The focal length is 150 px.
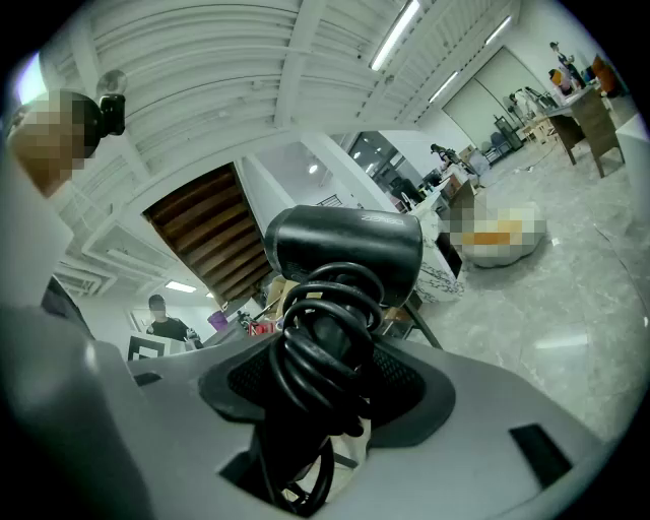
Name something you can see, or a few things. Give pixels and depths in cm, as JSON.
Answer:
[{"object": "hair dryer", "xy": [345, 250], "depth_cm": 10.6}]

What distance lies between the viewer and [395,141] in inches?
174.85

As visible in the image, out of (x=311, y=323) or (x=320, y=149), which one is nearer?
(x=311, y=323)

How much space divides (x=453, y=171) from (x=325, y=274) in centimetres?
441.1

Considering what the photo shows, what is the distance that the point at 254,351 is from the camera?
0.072 metres

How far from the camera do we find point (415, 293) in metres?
1.529

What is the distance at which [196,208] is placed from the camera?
159.8cm

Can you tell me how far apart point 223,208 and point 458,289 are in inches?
116.70

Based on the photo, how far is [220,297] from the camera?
97.42 inches

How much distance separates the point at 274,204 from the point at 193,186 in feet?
3.563

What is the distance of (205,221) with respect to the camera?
1.806 m

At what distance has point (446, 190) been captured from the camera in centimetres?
205.4

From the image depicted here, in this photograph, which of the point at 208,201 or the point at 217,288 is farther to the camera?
the point at 217,288

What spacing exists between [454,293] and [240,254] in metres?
3.048

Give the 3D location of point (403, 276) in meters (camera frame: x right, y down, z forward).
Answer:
(0.056, 0.013, 0.102)

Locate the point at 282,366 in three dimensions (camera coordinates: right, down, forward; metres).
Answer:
(-0.025, 0.065, 0.080)

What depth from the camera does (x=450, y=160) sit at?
2.711 m
